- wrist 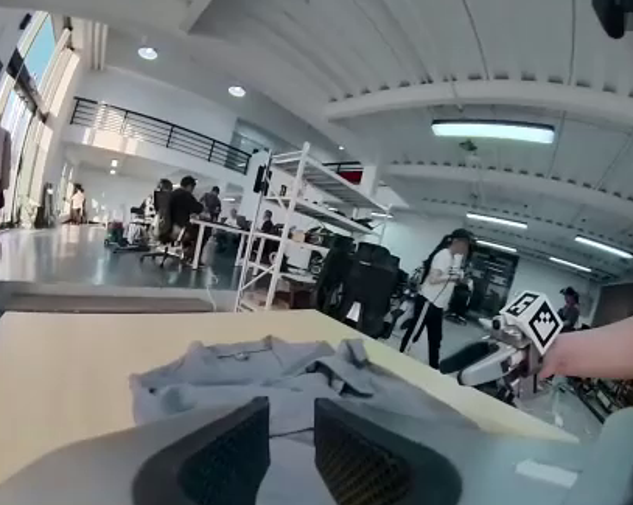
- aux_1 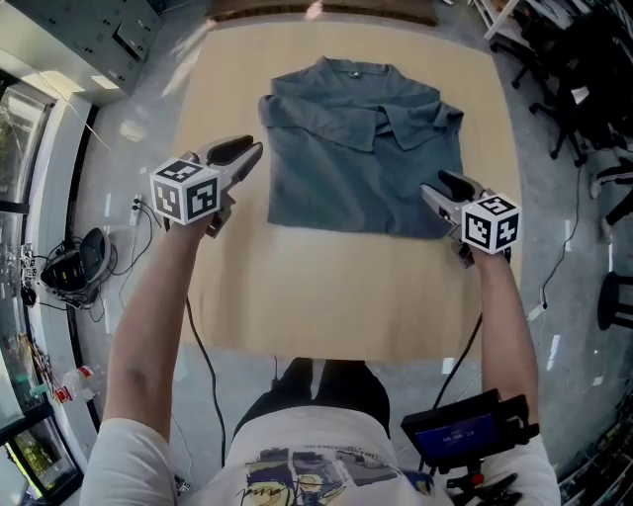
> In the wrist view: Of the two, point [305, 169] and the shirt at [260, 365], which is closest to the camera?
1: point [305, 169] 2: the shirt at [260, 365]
2
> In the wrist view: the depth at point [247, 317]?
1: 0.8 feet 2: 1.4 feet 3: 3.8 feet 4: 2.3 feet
4
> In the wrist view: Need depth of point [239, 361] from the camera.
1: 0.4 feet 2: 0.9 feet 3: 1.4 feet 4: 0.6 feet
3
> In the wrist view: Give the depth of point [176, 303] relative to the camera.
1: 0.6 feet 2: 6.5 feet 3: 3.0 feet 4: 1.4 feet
2
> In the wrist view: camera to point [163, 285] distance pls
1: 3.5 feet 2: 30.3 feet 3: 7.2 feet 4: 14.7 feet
3
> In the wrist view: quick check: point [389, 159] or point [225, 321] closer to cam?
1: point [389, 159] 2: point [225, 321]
2
